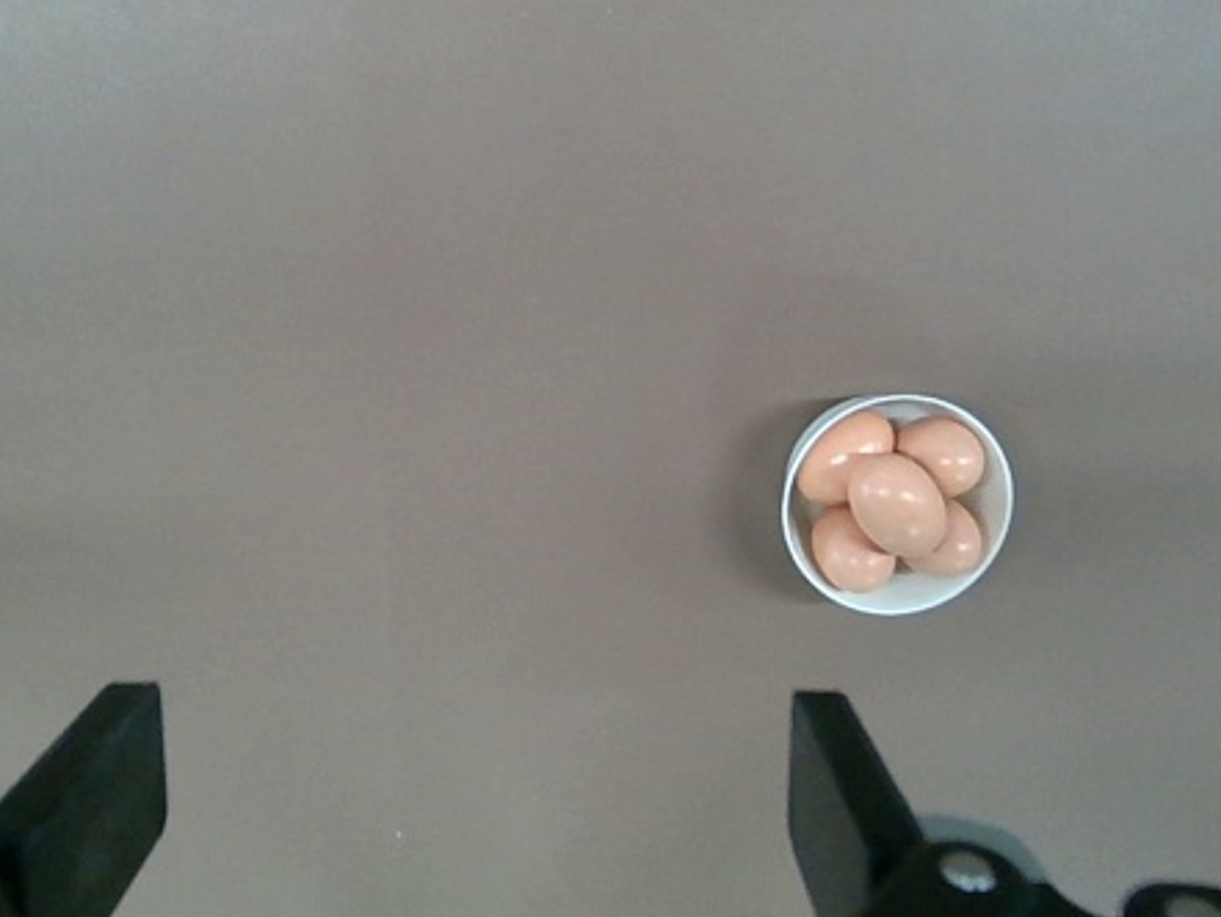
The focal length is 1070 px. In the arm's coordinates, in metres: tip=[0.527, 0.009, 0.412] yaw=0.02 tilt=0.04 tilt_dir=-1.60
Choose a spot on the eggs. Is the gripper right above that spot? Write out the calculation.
Eggs: at (896, 501)
Going straight down, the gripper lands at: (529, 315)
Gap right in the picture ≈ 0.177 m
Gap up in the picture ≈ -0.085 m
Picture right, in the arm's axes = (cos(yaw), sin(yaw)) = (cos(0.02), sin(0.02)) = (1.000, 0.020)
Picture up, in the arm's axes = (-sin(yaw), cos(yaw)) = (-0.020, 1.000)
Move = gap right × picture right + gap up × picture up = 0.177 × (1.000, 0.020) + (-0.085) × (-0.020, 1.000) = (0.179, -0.081) m
Goal = tip + move = (0.527, 0.009) + (0.179, -0.081) = (0.706, -0.072) m
Length of the move = √(0.179² + (-0.081)²) = 0.196 m
Lined up (within 0.02 m)? 0.196 ≥ 0.02, so no
